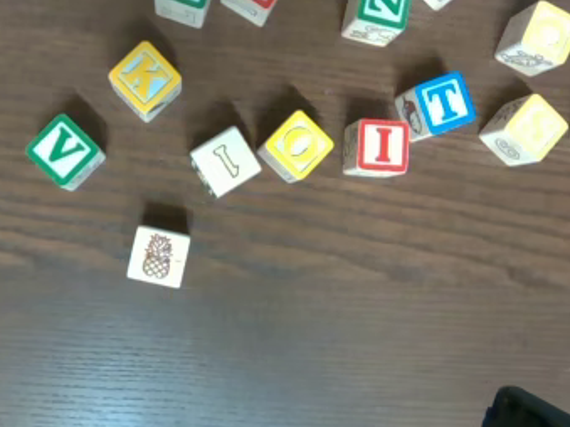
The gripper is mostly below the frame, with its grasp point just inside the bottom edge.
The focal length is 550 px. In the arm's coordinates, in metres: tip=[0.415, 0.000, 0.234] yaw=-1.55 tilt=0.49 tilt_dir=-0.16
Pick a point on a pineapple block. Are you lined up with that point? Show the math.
Pineapple block: pixel (158, 256)
Where the gripper would land: (176, 291)
Gap right in the image ≈ -0.012 m
Gap up in the image ≈ 0.022 m
Image right, in the arm's axes = (cos(yaw), sin(yaw)) = (cos(-1.55), sin(-1.55)) = (0.021, -1.000)
Image up, in the arm's axes = (-sin(yaw), cos(yaw)) = (1.000, 0.021)
Move = gap right × image right + gap up × image up = -0.012 × (0.021, -1.000) + 0.022 × (1.000, 0.021) = (0.022, 0.012) m
New position = tip + move = (0.415, 0.000) + (0.022, 0.012) = (0.437, 0.012) m
Length of the move = √(0.022² + 0.012²) = 0.025 m
Lined up (within 0.02 m)? 0.025 ≥ 0.02, so no
